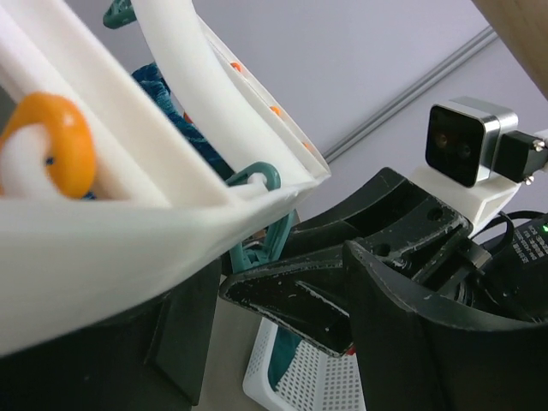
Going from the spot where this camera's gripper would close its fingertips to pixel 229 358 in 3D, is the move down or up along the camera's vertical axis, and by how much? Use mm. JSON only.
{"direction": "down", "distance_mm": 257}

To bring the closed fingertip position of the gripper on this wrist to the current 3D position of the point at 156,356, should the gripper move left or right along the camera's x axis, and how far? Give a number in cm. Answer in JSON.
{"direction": "left", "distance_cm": 2.9}

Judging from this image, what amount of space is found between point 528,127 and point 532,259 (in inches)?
28.27

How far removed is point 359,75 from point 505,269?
71.1 centimetres

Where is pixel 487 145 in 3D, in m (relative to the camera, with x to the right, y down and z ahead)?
(0.107, -0.031, 0.169)

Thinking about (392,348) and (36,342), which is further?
(392,348)

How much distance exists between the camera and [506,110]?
0.557 feet

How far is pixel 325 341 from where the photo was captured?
17.8cm

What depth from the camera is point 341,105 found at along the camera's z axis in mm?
892

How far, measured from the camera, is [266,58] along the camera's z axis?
700 mm

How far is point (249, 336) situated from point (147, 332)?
637 millimetres

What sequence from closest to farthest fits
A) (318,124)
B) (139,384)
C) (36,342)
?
(36,342) < (139,384) < (318,124)

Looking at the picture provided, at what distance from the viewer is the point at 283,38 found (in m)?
0.670

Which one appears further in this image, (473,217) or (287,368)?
(287,368)

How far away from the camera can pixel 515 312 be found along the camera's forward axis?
20.1cm

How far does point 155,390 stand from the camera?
76 millimetres

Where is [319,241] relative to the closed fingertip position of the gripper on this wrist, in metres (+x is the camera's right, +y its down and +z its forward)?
(0.021, 0.000, 0.030)

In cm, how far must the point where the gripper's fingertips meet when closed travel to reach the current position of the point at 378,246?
4.9

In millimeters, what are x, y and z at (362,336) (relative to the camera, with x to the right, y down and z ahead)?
(28, 44, 112)

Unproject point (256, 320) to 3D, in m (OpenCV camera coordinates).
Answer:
(-0.046, 0.239, 0.696)

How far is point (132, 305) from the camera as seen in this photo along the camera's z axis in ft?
0.259

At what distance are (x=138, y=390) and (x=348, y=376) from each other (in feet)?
2.409

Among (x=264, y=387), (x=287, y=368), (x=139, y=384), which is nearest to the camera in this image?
(x=139, y=384)

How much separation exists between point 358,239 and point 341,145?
889 mm

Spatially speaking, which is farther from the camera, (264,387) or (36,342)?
(264,387)

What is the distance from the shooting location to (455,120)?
0.179m
